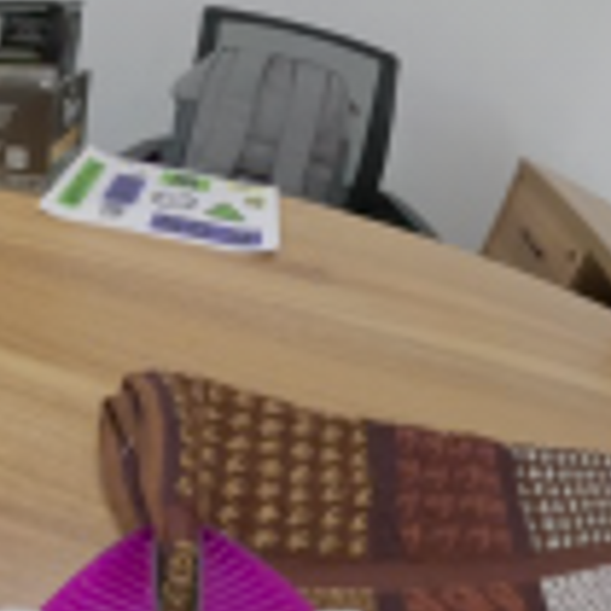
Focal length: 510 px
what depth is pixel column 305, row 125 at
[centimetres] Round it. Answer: 85 centimetres
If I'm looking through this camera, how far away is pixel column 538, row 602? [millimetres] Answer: 200 millimetres
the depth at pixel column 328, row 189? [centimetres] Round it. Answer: 90 centimetres
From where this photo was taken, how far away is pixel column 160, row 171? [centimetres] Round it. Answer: 47 centimetres
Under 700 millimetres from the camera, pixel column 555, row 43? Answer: No
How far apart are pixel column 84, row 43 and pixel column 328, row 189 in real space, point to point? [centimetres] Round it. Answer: 98 centimetres
